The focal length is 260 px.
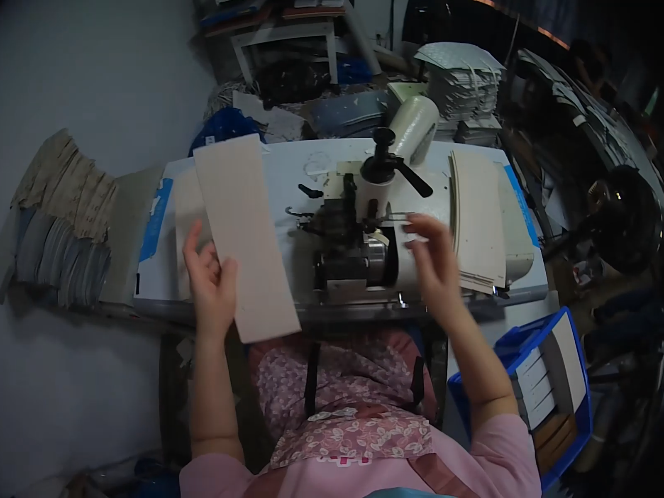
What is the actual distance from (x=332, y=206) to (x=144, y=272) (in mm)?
540

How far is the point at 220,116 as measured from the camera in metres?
1.491

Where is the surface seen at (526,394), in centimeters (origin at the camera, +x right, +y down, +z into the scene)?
(55.2, 38.2, 46.1)

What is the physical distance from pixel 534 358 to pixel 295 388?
0.656 metres

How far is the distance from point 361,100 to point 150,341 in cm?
182.5

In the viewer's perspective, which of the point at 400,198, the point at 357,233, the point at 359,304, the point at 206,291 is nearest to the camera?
the point at 206,291

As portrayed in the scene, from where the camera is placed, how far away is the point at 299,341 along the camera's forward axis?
0.746 meters

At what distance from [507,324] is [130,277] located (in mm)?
1204

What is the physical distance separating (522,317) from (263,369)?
34.69 inches

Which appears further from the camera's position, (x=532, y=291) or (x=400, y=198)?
(x=400, y=198)

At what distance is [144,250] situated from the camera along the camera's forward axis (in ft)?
1.918

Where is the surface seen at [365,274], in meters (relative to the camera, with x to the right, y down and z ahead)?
(0.059, 0.044, 0.449)

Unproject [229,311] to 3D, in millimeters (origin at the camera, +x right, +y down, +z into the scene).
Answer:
(-128, 80, 299)

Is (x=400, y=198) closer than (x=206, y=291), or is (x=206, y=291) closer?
(x=206, y=291)

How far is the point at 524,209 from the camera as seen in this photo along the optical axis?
2.074ft

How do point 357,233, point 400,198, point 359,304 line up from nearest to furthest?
point 357,233 < point 359,304 < point 400,198

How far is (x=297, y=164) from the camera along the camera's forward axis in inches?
27.02

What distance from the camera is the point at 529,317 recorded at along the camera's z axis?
2.353 feet

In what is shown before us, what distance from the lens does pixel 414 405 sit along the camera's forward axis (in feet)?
1.543

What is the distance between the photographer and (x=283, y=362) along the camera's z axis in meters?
0.620

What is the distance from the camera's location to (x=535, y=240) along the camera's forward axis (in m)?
0.581

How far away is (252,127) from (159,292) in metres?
1.450
